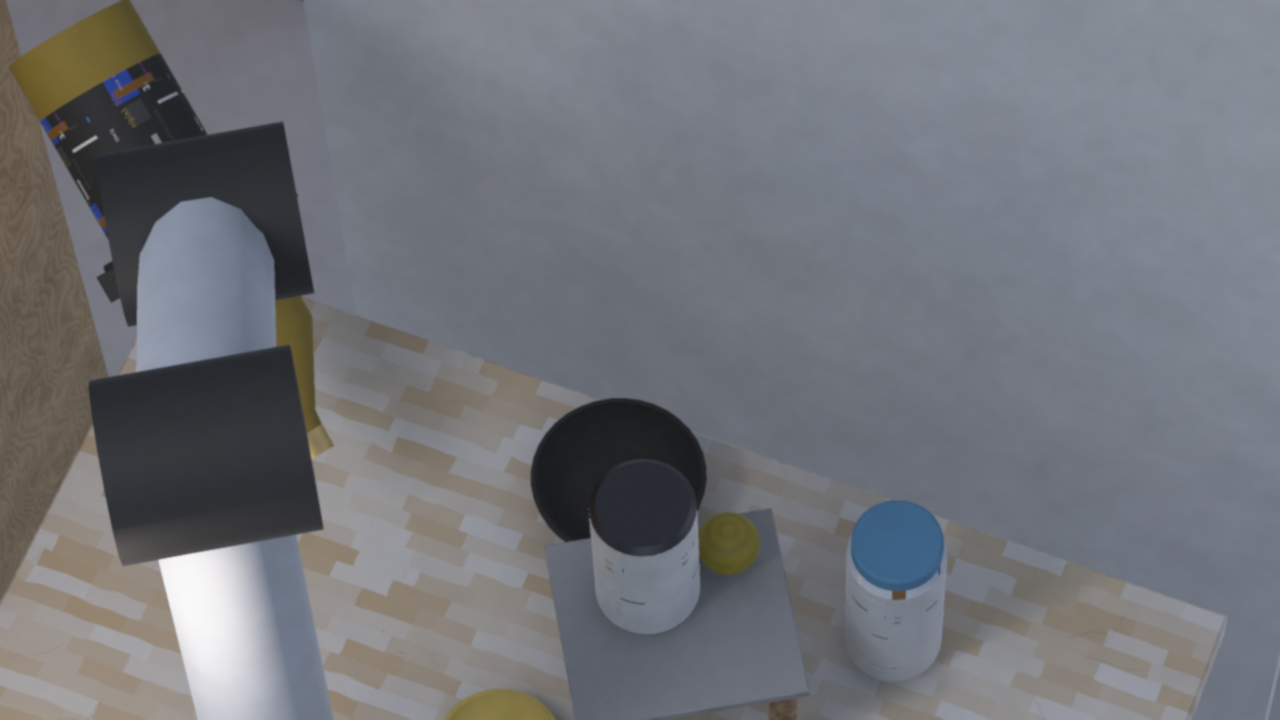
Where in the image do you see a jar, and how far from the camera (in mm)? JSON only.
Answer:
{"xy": [895, 590], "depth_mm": 2905}

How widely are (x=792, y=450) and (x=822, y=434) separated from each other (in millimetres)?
51

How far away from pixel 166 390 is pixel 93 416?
40mm

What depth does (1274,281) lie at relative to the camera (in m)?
3.118

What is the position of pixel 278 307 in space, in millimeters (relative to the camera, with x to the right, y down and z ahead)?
(-228, -33, 2930)

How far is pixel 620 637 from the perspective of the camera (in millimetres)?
2927

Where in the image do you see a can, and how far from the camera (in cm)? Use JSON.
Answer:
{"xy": [645, 546], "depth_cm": 282.1}

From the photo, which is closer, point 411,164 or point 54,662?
point 54,662

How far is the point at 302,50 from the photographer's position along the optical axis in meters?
4.226

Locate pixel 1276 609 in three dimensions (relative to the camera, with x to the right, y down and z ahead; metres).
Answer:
(0.483, 0.189, 3.530)

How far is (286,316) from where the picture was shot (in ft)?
9.620

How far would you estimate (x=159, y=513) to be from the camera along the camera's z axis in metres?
2.410

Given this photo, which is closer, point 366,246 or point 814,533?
point 814,533

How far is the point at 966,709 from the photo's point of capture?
118.70 inches

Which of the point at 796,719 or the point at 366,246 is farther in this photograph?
the point at 366,246

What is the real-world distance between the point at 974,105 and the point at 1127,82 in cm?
13.4

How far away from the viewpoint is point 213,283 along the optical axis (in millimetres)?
2521

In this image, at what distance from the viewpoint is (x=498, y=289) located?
3581 mm

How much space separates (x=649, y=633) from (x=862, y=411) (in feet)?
2.075
